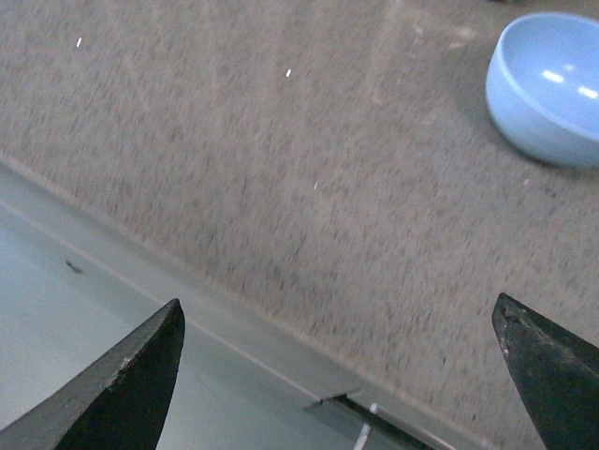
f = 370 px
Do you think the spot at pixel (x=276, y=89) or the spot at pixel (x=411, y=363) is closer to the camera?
The spot at pixel (x=411, y=363).

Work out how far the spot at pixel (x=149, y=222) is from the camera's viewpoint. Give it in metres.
0.232 m.

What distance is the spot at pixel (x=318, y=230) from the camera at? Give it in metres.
0.241 m.

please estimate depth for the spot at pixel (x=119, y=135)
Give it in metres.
0.261 m.

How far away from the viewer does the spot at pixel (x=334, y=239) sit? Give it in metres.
0.239 m.

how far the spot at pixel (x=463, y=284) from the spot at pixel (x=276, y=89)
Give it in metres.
0.201 m.

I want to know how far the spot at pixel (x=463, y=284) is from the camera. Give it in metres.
0.234 m.

